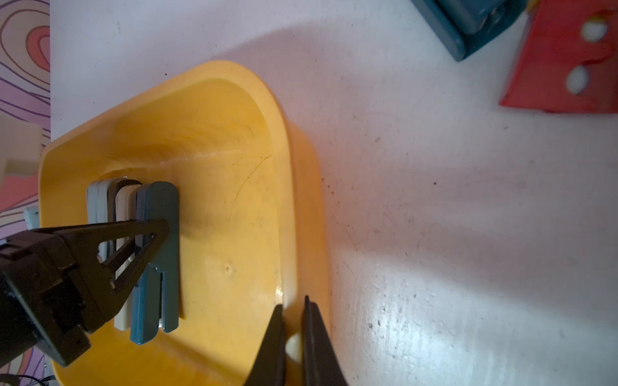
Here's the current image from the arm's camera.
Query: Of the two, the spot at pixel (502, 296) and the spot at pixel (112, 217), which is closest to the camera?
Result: the spot at pixel (502, 296)
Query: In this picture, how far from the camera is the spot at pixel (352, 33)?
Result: 5.5 inches
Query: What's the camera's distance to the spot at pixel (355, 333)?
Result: 5.7 inches
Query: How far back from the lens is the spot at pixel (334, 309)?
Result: 5.9 inches
